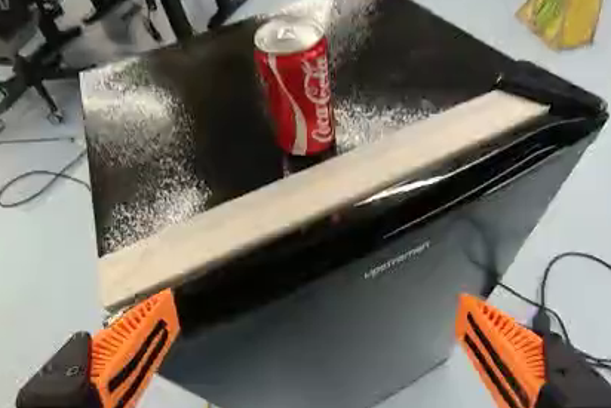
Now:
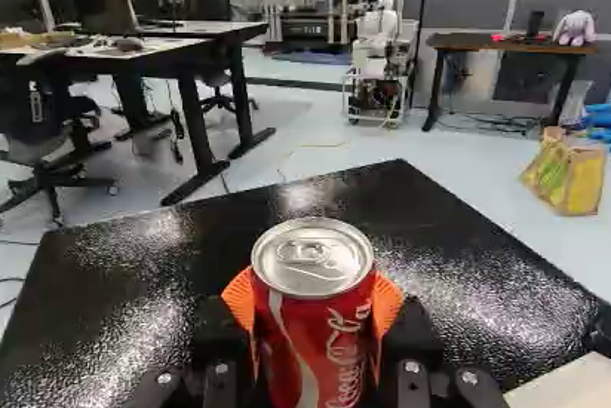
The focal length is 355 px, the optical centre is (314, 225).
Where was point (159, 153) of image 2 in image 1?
[133, 33]
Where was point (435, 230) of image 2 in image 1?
[395, 31]
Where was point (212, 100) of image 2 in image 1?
out of view
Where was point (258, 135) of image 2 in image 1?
out of view
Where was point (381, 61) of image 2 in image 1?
out of view
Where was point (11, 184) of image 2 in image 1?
out of view
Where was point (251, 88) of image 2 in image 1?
out of view
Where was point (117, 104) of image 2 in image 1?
out of view
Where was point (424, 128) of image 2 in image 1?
out of view
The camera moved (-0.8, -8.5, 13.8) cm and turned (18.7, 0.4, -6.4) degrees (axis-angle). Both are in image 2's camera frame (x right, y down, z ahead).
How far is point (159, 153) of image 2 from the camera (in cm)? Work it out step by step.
In image 1: (133, 33)
Lens distortion: small
Without the rotation = (133, 33) rotated by (-18.7, -0.4, 6.4) degrees = (165, 148)
Disparity in x = 165 - 159 = 6 px, too small to triangulate
Depth by eye ≈ 258.4 cm
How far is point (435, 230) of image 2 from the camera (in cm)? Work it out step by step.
In image 1: (395, 31)
Lens distortion: small
Without the rotation = (395, 31) rotated by (-18.7, -0.4, 6.4) degrees = (397, 171)
Disparity in y = 171 - 230 = -59 px
Pixels from centre = 171 - 225 = -54 px
Depth = (focal length * move down - pixels from centre * move ahead) / disparity = (355 * (-8.5) - (-54) * 13.8) / (-59) = (-3017.5 - (-745.2)) / (-59) = -2272.3 / (-59) = 38.5 cm
